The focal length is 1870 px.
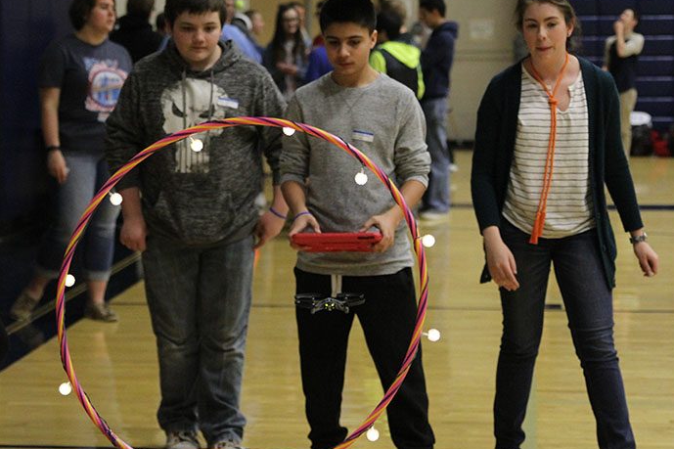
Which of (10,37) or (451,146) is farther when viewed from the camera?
(451,146)

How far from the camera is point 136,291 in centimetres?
1164

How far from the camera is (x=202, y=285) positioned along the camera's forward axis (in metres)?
6.53

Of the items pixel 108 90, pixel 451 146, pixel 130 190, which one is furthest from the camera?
pixel 451 146

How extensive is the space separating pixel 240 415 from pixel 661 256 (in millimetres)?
7363

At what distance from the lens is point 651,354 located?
9.27 meters

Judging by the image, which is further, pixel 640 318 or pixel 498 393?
pixel 640 318

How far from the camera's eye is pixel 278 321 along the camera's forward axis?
1043 centimetres

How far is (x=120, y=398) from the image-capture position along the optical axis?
26.6 ft

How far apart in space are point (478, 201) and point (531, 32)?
0.58 m

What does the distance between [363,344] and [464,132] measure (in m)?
18.1

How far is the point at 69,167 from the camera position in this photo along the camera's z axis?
1003 centimetres

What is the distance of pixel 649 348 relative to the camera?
372 inches

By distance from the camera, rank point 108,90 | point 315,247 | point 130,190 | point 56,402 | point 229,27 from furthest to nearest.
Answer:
point 229,27, point 108,90, point 56,402, point 130,190, point 315,247

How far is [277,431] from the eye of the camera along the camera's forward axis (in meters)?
7.41

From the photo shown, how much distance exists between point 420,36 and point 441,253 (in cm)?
1018

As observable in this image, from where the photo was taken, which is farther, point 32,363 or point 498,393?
point 32,363

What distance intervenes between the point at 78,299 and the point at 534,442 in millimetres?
4562

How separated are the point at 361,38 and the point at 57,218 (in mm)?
4632

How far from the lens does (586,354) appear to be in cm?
612

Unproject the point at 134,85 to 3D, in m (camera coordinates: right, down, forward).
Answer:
(-0.69, -0.48, 6.41)

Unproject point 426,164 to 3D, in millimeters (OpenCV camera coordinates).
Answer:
(282, -189, 5933)

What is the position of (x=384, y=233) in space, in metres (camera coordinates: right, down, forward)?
(0.14, 0.03, 5.55)
